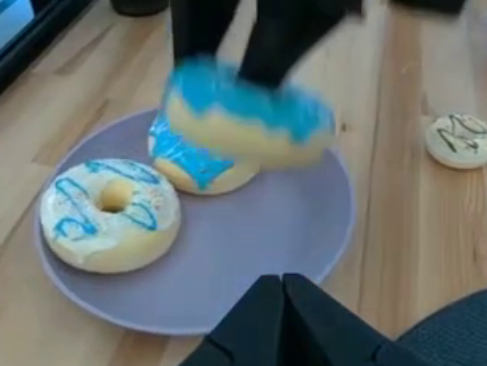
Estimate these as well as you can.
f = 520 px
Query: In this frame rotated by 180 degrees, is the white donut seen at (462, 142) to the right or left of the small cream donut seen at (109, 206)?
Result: Left
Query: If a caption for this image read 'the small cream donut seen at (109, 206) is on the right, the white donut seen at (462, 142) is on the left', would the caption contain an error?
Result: Yes
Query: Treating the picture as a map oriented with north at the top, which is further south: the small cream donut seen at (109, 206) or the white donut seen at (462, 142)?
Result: The small cream donut
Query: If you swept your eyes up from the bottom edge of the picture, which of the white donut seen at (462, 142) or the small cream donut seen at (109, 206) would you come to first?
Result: The small cream donut
